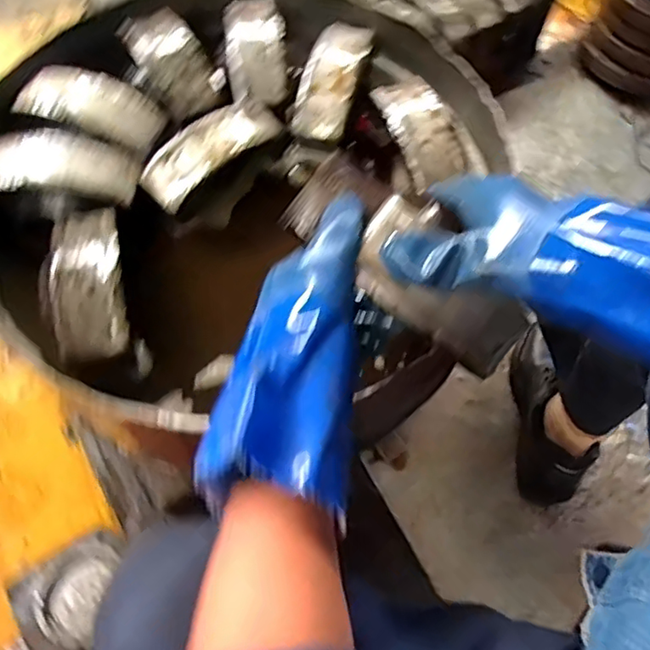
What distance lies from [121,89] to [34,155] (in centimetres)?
12.4

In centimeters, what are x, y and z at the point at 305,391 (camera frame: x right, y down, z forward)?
(-1.1, 3.7, 32.6)

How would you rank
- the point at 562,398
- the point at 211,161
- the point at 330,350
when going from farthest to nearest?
1. the point at 562,398
2. the point at 211,161
3. the point at 330,350

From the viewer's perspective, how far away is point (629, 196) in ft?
3.69

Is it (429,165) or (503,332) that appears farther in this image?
(429,165)

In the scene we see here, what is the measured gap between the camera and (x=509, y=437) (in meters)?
0.90

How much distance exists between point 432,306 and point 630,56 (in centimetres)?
104.0

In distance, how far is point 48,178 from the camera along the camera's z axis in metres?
0.60

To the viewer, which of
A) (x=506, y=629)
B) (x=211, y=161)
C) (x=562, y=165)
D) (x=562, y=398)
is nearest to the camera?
(x=506, y=629)

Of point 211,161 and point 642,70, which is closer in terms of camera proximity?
point 211,161

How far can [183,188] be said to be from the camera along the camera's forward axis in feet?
2.03

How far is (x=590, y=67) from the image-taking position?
117.1cm

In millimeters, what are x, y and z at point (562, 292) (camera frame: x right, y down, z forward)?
(137, -19, 335)

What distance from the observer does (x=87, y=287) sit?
53.9 cm

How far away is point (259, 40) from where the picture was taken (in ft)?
2.28

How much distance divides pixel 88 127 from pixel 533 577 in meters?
0.80

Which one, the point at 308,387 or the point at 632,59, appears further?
the point at 632,59

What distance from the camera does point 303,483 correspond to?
0.30m

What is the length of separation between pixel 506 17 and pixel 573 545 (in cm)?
95.0

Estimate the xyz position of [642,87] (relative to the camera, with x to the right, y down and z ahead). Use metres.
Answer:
(0.633, -0.472, 1.158)

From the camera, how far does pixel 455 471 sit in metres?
0.87

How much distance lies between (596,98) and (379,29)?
2.142 feet

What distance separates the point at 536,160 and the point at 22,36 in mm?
1145
